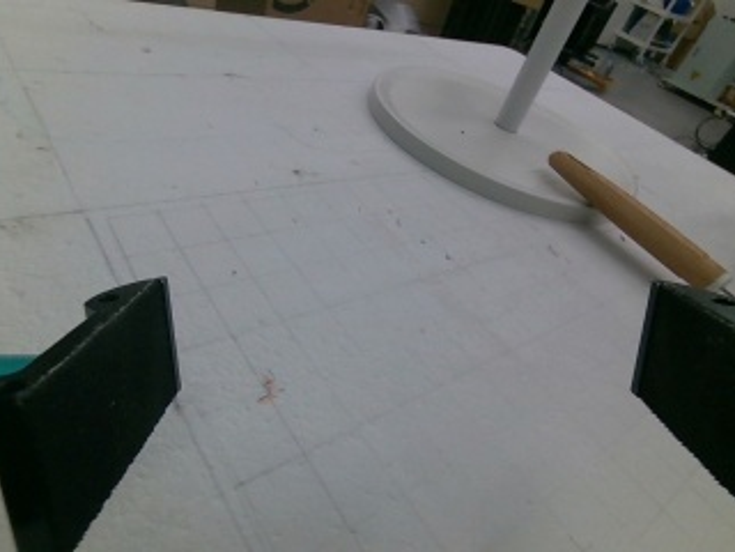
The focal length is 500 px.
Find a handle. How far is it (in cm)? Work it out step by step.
Position in the image: (632, 217)
Opposite edges: (555, 155), (720, 287)
Size in the image = √((720 - 555)² + (287 - 155)²) = 211 px
Physical size ≈ 12.3 cm
Depth = focal length · physical size / size in the image = 500 · 12.3 / 211 = 29.1 cm
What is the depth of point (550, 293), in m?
0.241
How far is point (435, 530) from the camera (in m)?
0.132
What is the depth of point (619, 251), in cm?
29.8
